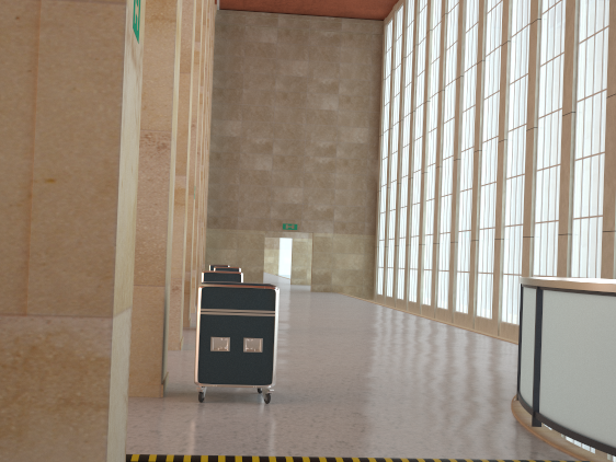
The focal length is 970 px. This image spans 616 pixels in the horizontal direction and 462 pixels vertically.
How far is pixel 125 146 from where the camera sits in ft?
22.1

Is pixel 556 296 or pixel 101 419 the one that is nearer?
pixel 101 419

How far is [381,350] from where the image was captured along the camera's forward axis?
68.8 feet

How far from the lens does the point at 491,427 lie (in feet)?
37.3

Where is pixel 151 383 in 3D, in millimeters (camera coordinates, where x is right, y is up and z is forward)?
(-2065, -2025, 12874)

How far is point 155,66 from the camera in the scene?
13004 mm

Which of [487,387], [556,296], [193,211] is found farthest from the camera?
[193,211]

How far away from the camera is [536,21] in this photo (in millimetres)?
31124

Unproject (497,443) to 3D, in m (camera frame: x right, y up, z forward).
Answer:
(2.02, -2.28, 10.30)

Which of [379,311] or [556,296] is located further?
[379,311]

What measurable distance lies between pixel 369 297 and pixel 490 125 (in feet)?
85.2

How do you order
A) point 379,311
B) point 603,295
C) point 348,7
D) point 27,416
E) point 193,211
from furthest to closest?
point 348,7 → point 379,311 → point 193,211 → point 603,295 → point 27,416

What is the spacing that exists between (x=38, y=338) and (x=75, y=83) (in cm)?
168

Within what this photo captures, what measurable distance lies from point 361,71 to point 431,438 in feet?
172

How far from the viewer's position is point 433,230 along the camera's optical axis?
44.7 meters

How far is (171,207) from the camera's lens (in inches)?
541

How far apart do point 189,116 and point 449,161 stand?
81.0 feet

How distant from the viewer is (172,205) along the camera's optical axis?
14041 mm

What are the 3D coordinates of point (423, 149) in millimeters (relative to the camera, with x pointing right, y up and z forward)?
(5700, 4019, 47681)

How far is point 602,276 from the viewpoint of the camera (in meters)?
24.9

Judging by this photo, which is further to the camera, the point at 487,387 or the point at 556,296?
the point at 487,387

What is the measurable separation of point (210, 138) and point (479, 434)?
5070cm

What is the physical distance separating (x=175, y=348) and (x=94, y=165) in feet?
43.9
